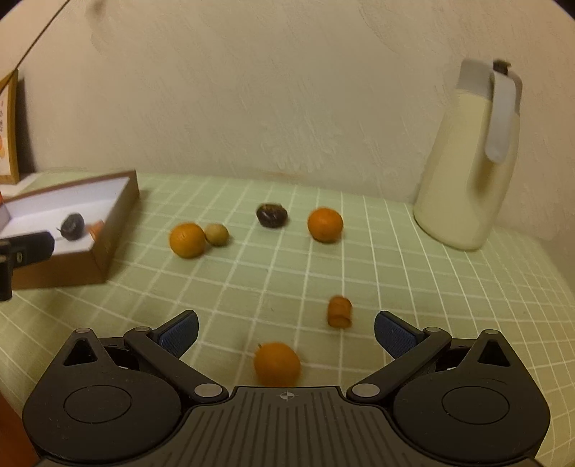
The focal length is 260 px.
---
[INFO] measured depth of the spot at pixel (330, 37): 318mm
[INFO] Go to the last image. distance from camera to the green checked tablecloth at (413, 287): 274mm
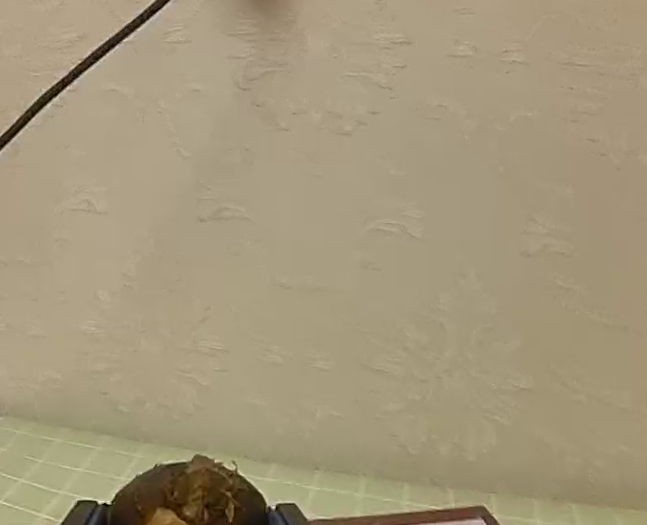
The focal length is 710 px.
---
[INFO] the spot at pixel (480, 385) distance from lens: 587mm
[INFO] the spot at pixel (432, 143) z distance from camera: 551mm
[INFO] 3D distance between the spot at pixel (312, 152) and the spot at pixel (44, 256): 260mm
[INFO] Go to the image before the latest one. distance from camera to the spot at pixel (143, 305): 228mm
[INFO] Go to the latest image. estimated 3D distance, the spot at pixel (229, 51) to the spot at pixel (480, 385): 343mm
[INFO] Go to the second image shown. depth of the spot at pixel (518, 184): 550mm
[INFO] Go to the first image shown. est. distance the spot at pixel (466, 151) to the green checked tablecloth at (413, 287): 187mm
